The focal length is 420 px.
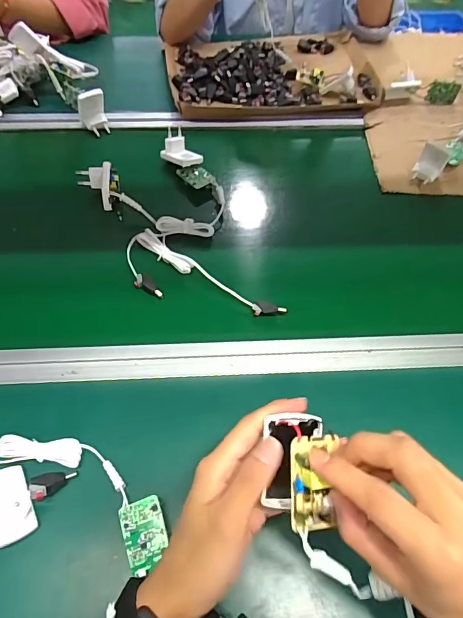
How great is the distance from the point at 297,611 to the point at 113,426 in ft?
0.72

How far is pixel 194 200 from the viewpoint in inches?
25.02

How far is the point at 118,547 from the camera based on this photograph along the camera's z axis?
355mm

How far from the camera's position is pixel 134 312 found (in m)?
1.00

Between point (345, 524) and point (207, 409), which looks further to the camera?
point (207, 409)

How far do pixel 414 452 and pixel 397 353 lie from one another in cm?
26.8

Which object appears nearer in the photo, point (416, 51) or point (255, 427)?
point (255, 427)

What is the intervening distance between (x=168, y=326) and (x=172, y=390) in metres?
0.61

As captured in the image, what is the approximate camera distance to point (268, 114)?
725 mm

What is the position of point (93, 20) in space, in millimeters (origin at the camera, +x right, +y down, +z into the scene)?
(-280, -585, 858)

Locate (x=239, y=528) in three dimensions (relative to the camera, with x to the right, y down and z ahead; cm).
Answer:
(0.4, 12.6, 24.3)

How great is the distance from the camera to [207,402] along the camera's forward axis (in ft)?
1.40

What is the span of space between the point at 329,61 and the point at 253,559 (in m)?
0.86

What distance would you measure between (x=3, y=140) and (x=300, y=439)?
2.928 ft

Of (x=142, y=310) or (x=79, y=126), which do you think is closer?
(x=79, y=126)

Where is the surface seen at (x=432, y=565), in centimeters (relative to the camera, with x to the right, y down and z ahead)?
(9.9, 12.6, 20.8)

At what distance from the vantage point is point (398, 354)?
473mm

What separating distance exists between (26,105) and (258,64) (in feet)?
1.34

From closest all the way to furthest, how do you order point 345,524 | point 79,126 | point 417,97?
1. point 345,524
2. point 79,126
3. point 417,97

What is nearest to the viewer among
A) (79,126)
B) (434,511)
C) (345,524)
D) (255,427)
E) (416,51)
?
(434,511)

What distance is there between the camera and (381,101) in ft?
2.40

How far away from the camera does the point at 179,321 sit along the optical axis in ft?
3.38

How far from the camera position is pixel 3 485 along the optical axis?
0.37 metres
